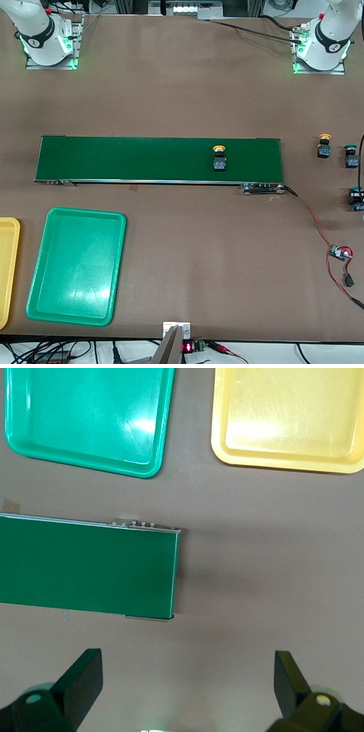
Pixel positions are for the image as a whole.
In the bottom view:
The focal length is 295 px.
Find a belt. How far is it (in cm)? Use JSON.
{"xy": [65, 565], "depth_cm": 47.3}
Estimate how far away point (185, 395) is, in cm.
47.3
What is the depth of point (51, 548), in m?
0.47
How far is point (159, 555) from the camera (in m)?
0.47
